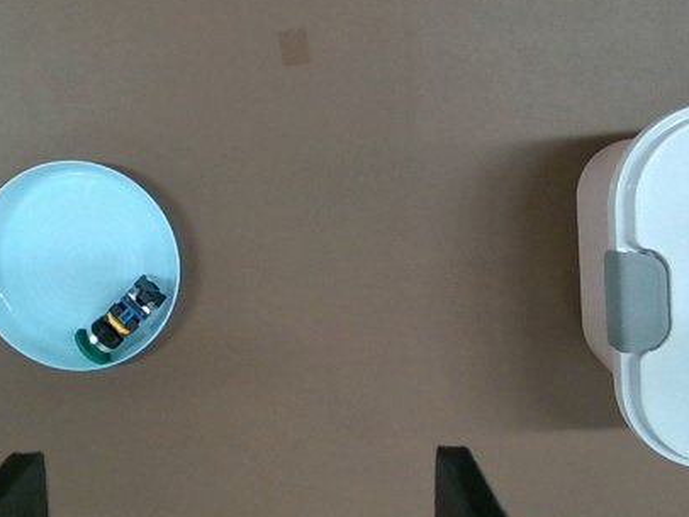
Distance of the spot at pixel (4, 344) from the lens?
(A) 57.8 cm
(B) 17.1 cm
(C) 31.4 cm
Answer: (A) 57.8 cm
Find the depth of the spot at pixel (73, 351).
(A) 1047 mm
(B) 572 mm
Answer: (B) 572 mm
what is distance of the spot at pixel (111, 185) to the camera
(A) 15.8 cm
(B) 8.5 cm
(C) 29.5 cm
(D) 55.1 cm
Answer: (D) 55.1 cm
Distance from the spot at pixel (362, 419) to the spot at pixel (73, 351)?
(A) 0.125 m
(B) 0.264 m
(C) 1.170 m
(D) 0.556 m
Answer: (B) 0.264 m
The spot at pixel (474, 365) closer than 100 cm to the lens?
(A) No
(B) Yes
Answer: (B) Yes
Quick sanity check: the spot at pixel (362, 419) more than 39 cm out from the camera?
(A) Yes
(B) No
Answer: (A) Yes
